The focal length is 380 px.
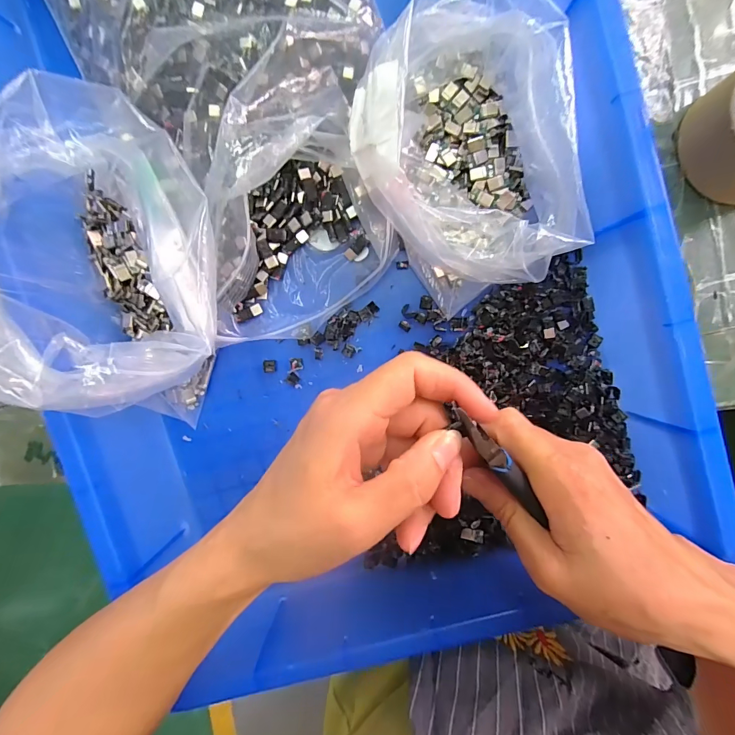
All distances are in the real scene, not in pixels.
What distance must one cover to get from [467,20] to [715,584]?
1.005 feet

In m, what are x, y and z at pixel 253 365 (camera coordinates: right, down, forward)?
(-0.085, -0.003, 0.293)

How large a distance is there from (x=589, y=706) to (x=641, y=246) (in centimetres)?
27.8

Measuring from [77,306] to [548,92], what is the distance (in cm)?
31.2

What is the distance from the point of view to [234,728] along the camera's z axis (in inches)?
48.42

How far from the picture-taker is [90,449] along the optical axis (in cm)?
24.3

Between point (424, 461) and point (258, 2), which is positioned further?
point (258, 2)

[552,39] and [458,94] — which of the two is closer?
[552,39]

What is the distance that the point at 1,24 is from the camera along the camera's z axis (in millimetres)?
260

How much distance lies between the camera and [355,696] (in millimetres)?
331

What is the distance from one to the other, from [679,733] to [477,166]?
0.344 metres

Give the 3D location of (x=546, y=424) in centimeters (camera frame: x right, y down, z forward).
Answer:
(12.8, 4.0, 26.9)

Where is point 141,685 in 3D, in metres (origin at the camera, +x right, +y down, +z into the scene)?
(-0.107, 0.151, 0.192)

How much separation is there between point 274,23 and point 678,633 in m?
0.388

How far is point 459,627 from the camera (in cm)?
23.0

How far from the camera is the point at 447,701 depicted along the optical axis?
217mm

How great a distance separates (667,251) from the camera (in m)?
0.196

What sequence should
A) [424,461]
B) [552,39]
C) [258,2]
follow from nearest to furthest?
1. [424,461]
2. [552,39]
3. [258,2]

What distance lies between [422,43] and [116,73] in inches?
7.60

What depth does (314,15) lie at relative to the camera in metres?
0.243

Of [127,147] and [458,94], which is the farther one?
[458,94]

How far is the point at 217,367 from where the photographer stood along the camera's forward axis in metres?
0.295

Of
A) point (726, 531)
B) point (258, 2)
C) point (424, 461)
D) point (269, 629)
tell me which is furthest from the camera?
point (269, 629)
